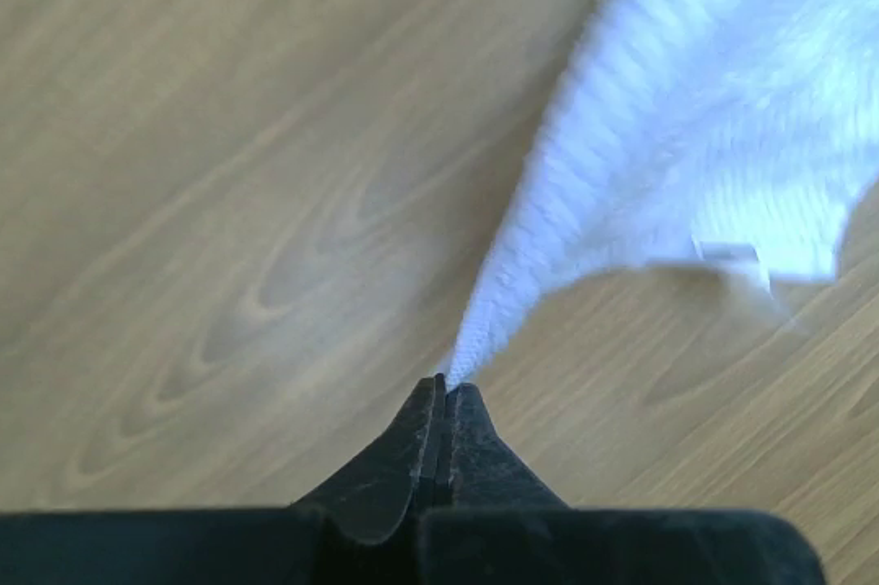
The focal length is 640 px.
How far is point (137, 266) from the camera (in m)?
0.270
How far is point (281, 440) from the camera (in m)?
0.283
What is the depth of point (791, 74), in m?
0.258
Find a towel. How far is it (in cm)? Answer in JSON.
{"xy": [757, 64], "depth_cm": 25.7}
